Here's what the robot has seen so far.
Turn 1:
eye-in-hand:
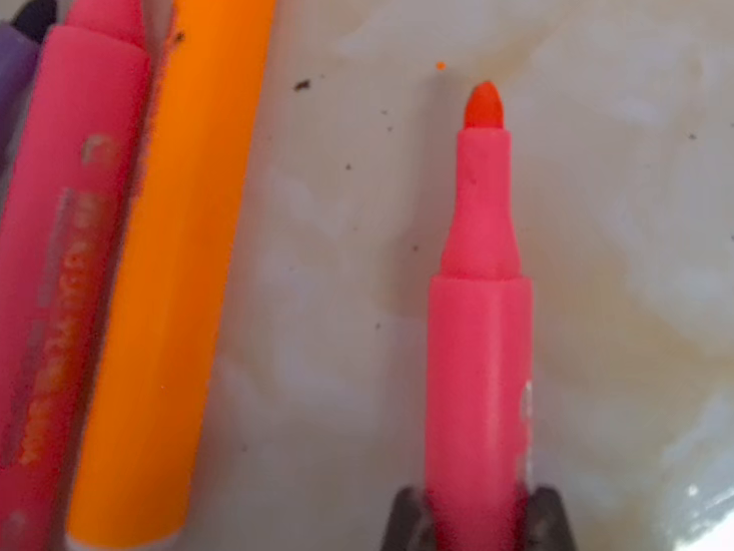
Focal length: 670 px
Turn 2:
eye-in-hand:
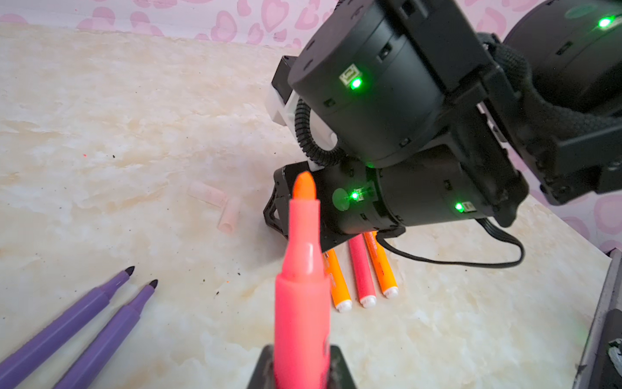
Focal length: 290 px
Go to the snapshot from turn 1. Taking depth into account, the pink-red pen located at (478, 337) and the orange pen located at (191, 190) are 45 mm apart.
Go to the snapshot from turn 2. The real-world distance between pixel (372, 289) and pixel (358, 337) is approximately 44 mm.
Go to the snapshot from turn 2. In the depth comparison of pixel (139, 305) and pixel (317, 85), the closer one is pixel (317, 85).
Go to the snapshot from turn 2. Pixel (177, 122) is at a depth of 362 mm.
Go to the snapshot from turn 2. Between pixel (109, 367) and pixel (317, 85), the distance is 204 mm.
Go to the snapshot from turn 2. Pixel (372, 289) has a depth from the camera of 281 mm.
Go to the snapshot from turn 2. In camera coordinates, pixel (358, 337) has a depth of 255 mm.
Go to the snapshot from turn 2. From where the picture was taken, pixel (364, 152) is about 144 mm away.
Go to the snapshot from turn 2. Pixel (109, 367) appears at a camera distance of 180 mm.
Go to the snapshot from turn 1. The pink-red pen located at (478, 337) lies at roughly 92 mm from the camera.
